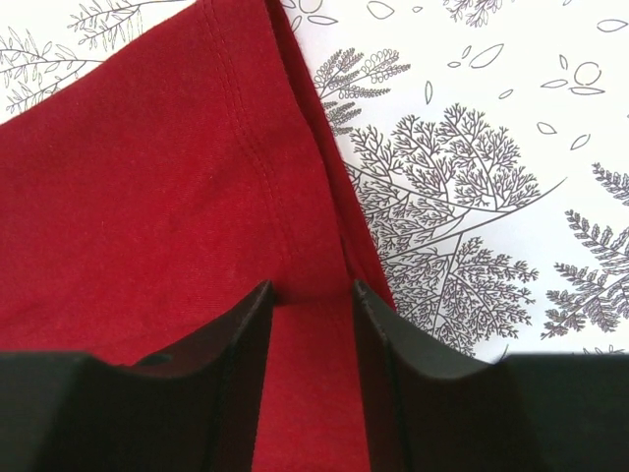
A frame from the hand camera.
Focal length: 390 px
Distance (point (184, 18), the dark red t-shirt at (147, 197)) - 7 cm
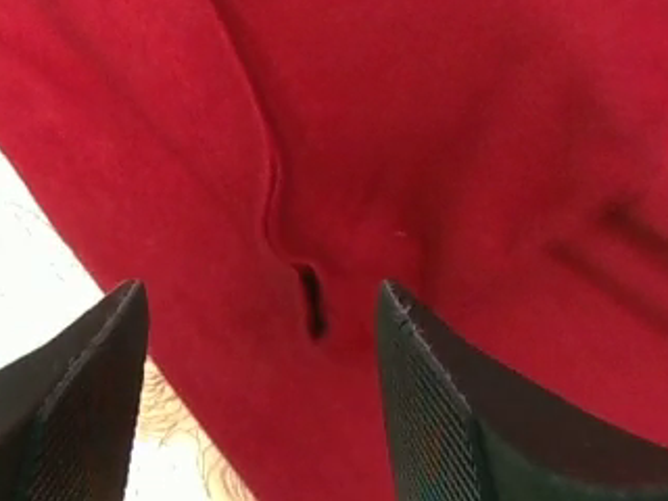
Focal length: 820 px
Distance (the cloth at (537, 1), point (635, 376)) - 9 cm
